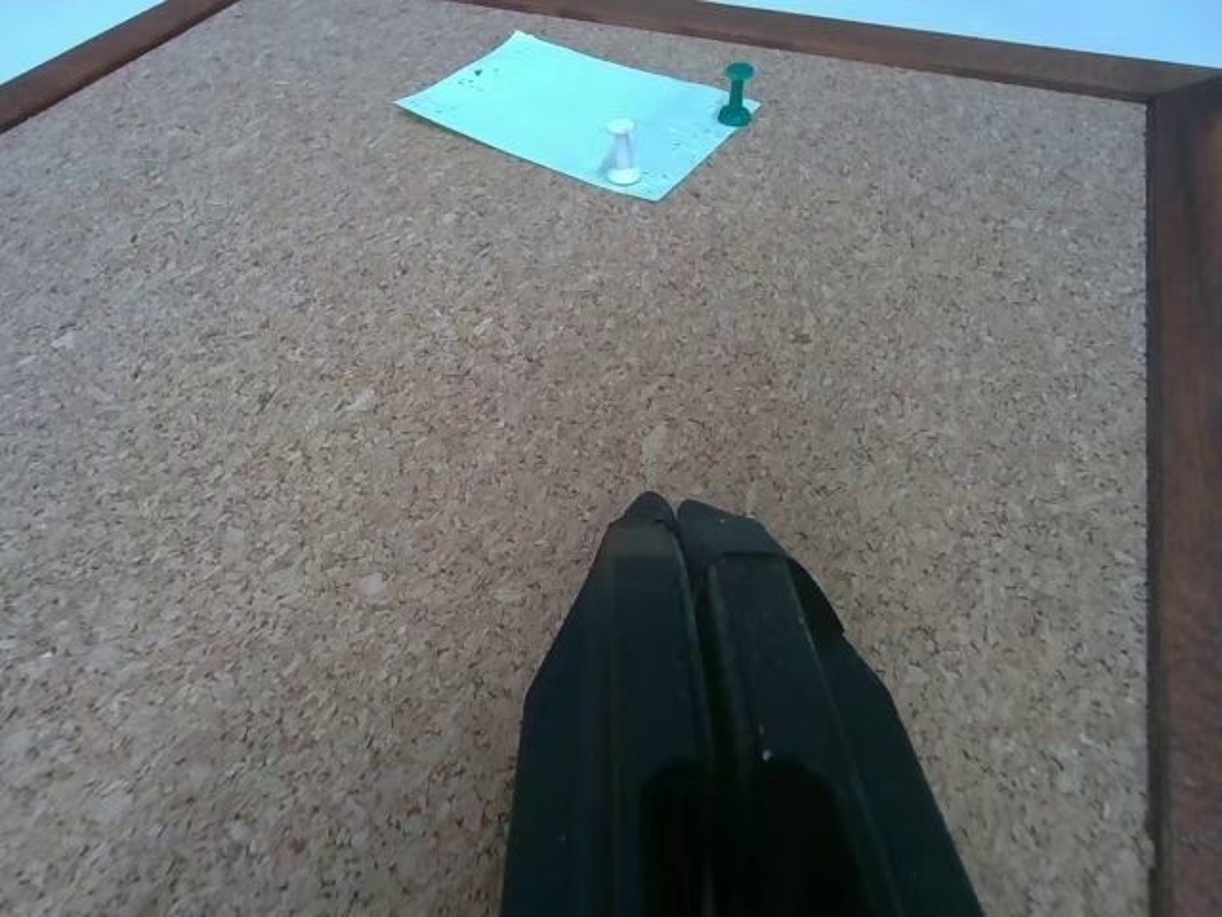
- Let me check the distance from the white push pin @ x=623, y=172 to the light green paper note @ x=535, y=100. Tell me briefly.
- Straight line: 4.2 centimeters.
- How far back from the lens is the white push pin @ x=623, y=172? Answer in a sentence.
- The white push pin @ x=623, y=172 sits about 16.7 centimeters away.
